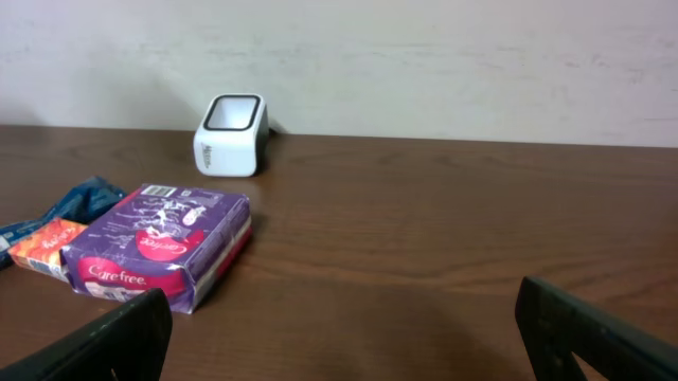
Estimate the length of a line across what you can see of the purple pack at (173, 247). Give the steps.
True span ~ 13.0 cm
Edges: (83, 232), (233, 257)
Span in the image = sqrt((233 - 83)**2 + (257 - 232)**2) = 152 px
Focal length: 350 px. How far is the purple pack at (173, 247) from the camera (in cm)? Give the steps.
Distance = focal length * true span / span in the image = 350 * 13.0 / 152 = 29.9 cm
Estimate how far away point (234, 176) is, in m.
0.488
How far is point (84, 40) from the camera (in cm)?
57.5
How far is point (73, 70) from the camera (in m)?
0.605
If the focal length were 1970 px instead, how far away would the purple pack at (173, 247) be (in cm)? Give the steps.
Distance = focal length * true span / span in the image = 1970 * 13.0 / 152 = 168.5 cm
